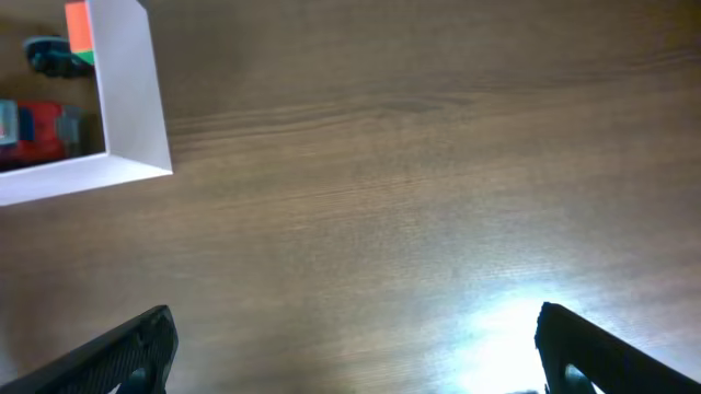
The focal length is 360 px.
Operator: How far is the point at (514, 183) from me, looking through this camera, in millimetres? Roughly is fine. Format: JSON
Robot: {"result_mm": 380}
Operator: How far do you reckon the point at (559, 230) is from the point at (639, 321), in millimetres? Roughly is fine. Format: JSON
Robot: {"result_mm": 124}
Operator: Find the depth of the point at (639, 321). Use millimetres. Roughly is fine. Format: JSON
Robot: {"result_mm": 368}
